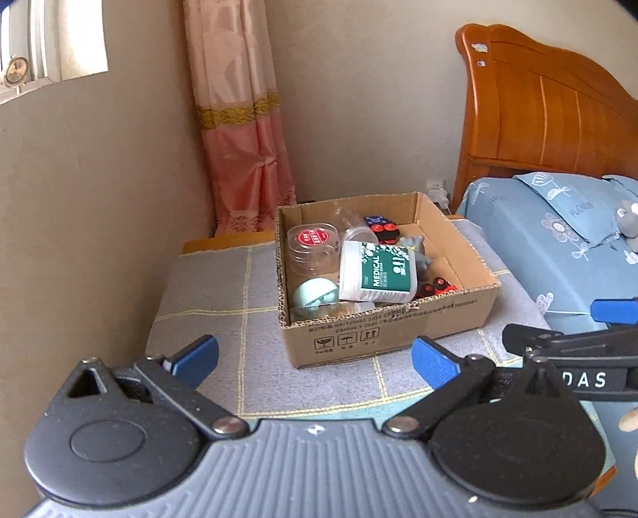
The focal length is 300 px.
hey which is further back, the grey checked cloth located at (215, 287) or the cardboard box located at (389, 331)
The grey checked cloth.

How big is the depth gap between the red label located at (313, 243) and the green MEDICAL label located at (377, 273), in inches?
3.8 inches.

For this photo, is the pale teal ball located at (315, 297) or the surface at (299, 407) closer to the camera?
The surface at (299, 407).

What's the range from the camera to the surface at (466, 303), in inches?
11.7 inches.

